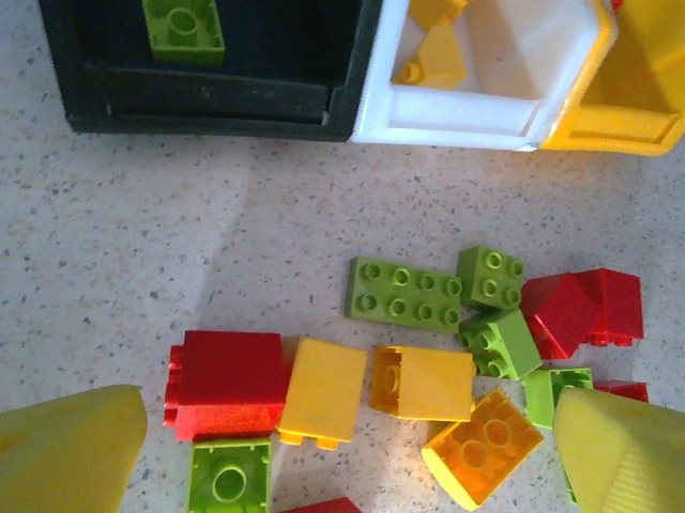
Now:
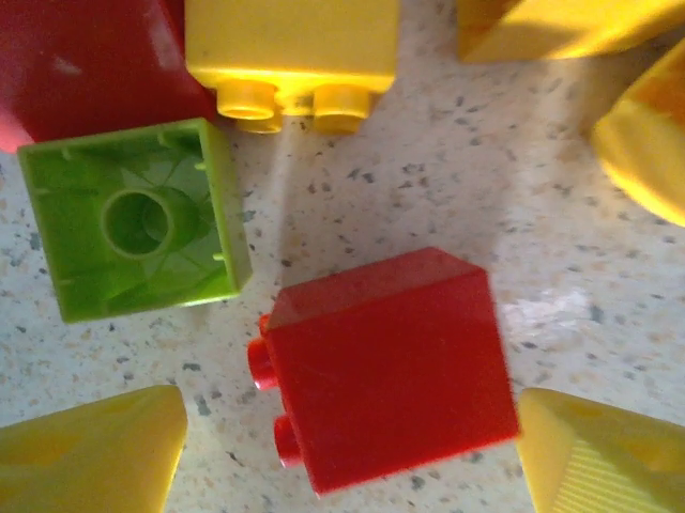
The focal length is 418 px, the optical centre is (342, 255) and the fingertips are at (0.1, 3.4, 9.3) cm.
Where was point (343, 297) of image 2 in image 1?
out of view
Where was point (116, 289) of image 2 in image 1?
out of view
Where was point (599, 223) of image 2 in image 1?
[423, 491]
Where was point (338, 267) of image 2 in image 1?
[300, 504]
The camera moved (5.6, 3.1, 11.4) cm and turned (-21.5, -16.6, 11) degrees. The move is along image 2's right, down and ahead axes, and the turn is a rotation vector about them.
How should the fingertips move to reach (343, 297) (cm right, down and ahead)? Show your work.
In image 1: out of view, so can't triangulate
Depth by eye ≈ 7.6 cm
Right of the camera = (x − centre x) × depth / focal length = (343 − 342) × 7.6 / 418 = 0.0 cm
Down from the camera = (y − centre y) × depth / focal length = (297 − 255) × 7.6 / 418 = 0.8 cm
Offset = (right, down, depth) − fingertips = (0.0, 0.8, 7.6) − (0.1, 3.4, 9.3) = (-0.1, -2.6, -1.7) cm
Would the fingertips close on that exact spot? no
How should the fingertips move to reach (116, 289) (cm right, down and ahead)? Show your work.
In image 1: out of view, so can't triangulate
Depth by eye ≈ 8.2 cm
Right of the camera = (x − centre x) × depth / focal length = (116 − 342) × 8.2 / 418 = -4.4 cm
Down from the camera = (y − centre y) × depth / focal length = (289 − 255) × 8.2 / 418 = 0.7 cm
Offset = (right, down, depth) − fingertips = (-4.4, 0.7, 8.2) − (0.1, 3.4, 9.3) = (-4.5, -2.7, -1.1) cm
Would the fingertips close on that exact spot? no
